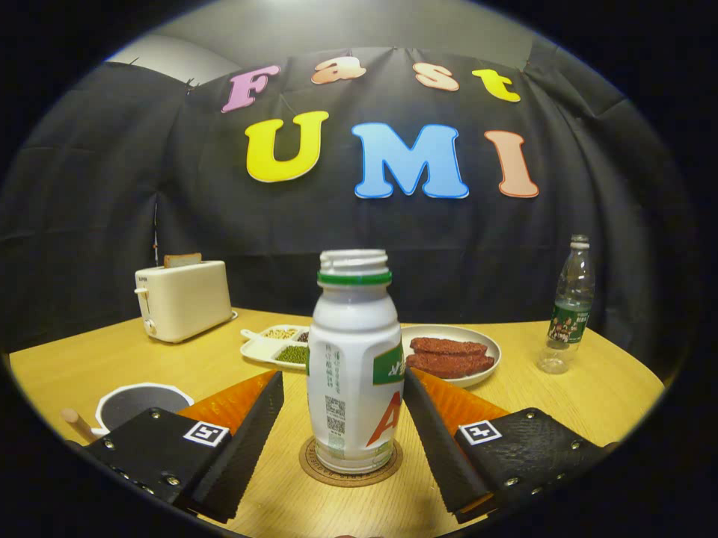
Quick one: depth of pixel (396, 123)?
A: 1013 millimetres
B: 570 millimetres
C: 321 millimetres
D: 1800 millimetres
B
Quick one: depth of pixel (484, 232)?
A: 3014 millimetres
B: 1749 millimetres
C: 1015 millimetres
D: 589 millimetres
D
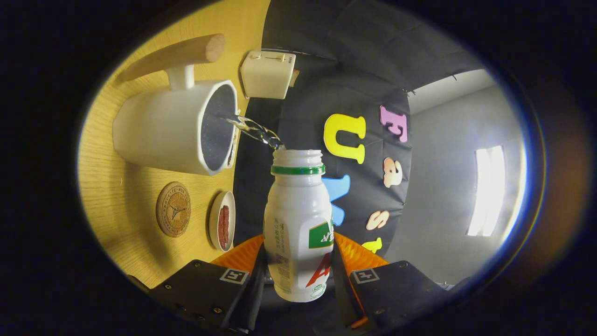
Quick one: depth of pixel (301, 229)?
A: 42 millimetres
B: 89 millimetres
B
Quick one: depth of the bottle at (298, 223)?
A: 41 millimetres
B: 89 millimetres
B
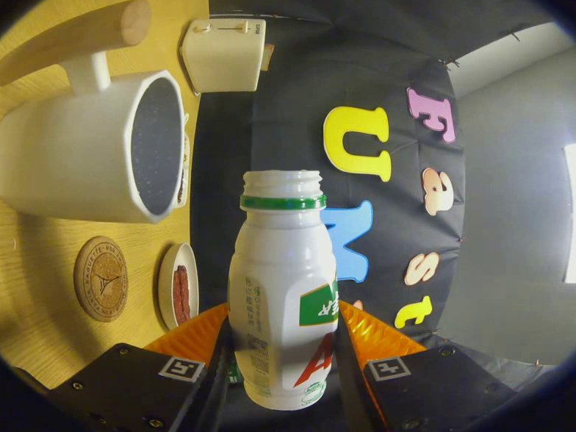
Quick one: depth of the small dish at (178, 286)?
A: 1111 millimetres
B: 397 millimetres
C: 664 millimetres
B
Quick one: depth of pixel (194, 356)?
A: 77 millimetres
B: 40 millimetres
A
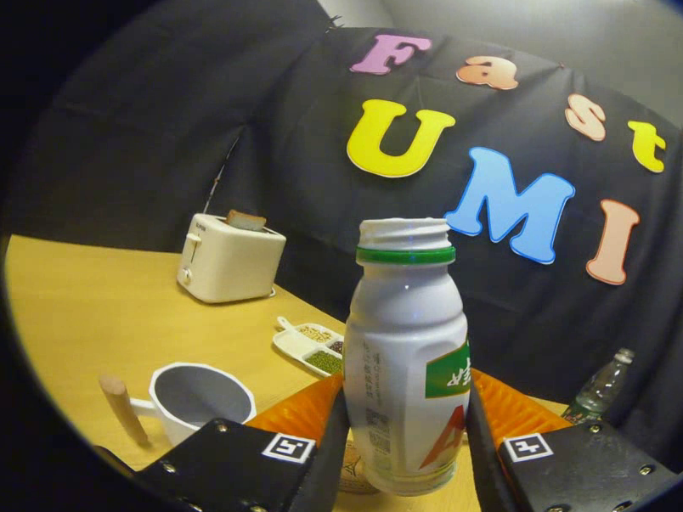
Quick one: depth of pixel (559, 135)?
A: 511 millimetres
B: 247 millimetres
A
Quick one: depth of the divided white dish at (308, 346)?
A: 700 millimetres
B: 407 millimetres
B
